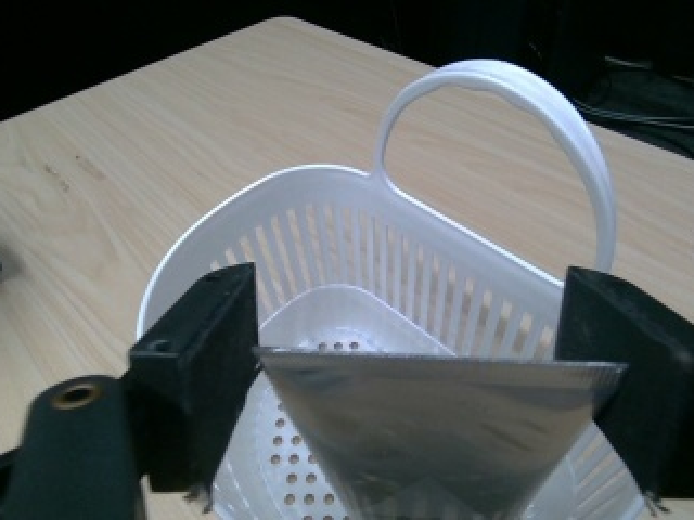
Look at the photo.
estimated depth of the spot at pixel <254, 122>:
41.8 cm
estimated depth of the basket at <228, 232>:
18.5 cm
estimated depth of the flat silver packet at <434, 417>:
7.4 cm
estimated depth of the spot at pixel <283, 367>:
7.3 cm
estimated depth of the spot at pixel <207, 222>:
17.5 cm
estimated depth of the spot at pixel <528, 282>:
15.0 cm
